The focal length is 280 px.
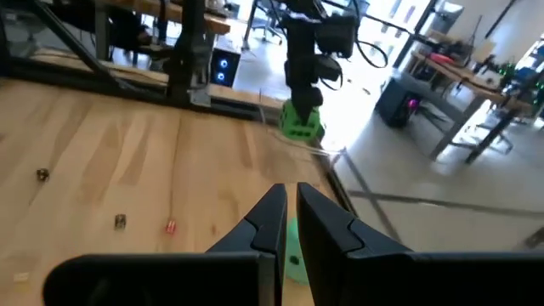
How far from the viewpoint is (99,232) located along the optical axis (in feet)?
1.270

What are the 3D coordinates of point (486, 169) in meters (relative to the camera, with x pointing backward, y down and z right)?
(-3.339, 0.226, 2.638)

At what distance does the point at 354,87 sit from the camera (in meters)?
4.272

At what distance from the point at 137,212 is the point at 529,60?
4469mm

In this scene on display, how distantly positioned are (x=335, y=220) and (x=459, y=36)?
468.4 cm

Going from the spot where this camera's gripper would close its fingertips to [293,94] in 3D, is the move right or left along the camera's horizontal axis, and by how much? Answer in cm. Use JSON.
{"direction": "right", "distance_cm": 3.7}

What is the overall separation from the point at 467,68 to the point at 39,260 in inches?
170.96

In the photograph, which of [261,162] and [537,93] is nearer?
[261,162]

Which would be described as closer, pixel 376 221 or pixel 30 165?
pixel 30 165

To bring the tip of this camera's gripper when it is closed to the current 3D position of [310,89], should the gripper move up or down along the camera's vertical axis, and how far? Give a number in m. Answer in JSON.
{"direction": "up", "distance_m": 0.141}

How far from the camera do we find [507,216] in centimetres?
258.2

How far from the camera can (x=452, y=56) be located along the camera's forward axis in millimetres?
3609

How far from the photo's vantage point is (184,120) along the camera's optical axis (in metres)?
0.676

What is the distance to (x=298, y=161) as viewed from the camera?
68.9cm

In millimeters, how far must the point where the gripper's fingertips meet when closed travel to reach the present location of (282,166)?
543

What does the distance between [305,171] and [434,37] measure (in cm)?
412.1

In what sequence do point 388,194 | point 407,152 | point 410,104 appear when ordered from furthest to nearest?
point 410,104 → point 407,152 → point 388,194

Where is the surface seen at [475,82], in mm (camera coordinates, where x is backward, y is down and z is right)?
(-3012, -758, 2258)

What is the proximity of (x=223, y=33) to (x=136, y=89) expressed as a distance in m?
1.026

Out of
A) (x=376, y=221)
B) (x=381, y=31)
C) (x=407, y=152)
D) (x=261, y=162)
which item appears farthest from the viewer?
(x=381, y=31)

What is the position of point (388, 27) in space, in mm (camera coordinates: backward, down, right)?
(-4280, -1920, 1847)

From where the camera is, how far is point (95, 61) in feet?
1.995

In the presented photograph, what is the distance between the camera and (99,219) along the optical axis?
1.318 feet

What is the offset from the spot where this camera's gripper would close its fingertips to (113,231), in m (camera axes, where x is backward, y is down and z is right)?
(-0.285, 0.097, -0.235)

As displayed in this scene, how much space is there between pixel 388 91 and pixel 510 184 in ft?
5.798

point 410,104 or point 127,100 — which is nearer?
point 127,100

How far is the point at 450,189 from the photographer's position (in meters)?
2.690
